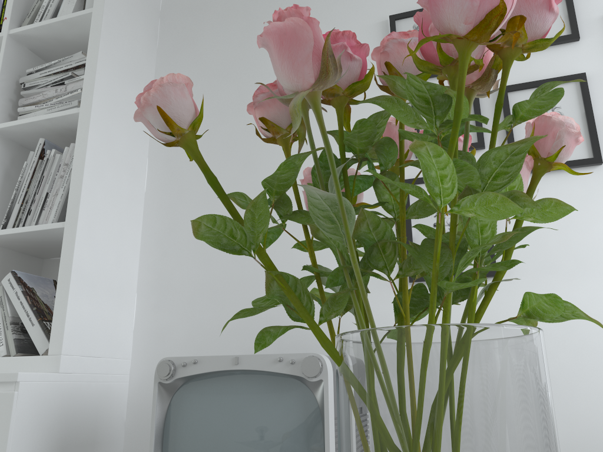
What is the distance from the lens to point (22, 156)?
73.3 inches

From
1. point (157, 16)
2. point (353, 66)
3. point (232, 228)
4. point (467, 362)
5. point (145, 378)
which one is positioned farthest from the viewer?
point (157, 16)

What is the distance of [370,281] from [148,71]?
115cm

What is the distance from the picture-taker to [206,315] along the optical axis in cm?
164

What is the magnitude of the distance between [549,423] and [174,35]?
198cm

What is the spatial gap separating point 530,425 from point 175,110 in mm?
353

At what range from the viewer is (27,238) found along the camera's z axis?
1.63 metres

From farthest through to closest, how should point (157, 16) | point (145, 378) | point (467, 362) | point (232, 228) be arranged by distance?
1. point (157, 16)
2. point (145, 378)
3. point (232, 228)
4. point (467, 362)

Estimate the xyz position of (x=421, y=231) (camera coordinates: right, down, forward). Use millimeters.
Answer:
(98, 4, 429)

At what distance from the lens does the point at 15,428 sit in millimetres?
1240

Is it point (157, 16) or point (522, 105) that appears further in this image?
point (157, 16)

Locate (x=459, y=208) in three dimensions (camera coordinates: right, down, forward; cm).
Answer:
(10, -1, 33)

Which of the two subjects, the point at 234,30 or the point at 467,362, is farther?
the point at 234,30

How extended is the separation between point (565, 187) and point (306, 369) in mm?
871

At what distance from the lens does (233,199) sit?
51 cm

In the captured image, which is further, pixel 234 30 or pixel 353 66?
pixel 234 30

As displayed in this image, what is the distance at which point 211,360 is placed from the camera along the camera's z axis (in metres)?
1.17

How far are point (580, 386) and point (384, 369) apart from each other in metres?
1.14

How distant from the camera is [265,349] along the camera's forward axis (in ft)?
5.07

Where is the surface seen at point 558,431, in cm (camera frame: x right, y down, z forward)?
(62, 49, 126)

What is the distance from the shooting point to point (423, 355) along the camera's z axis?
35 centimetres

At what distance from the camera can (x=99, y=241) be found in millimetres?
1590

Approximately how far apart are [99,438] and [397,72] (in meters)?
1.43
